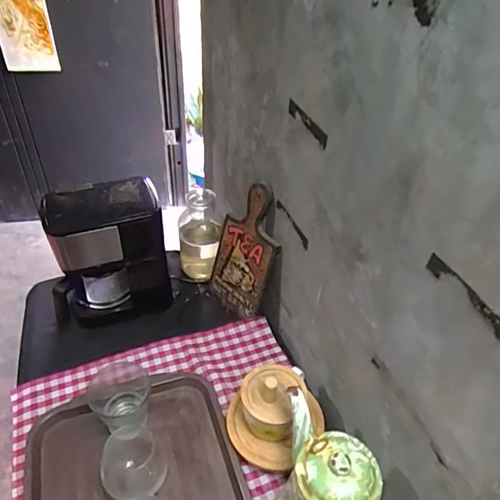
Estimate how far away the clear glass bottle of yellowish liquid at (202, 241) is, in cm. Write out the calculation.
Endpoints: (199, 188), (199, 281)
Real span ≈ 20.1 cm
Span in the image = 281 - 188 = 93 px
Focal length ≈ 430 px
Depth = focal length * real span / span in the image = 430 * 20.1 / 93 = 92.9 cm
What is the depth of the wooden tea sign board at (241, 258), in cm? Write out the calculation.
Endpoints: (263, 183), (233, 312)
Real span ≈ 25.9 cm
Span in the image = sqrt((263 - 233)^2 + (312 - 183)^2) = 132 px
Depth = focal length * real span / span in the image = 430 * 25.9 / 132 = 84.4 cm
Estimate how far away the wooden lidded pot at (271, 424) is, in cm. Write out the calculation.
Endpoints: (303, 378), (238, 454)
Real span ≈ 15.4 cm
Span in the image = sqrt((303 - 238)^2 + (454 - 378)^2) = 100 px
Depth = focal length * real span / span in the image = 430 * 15.4 / 100 = 66.2 cm
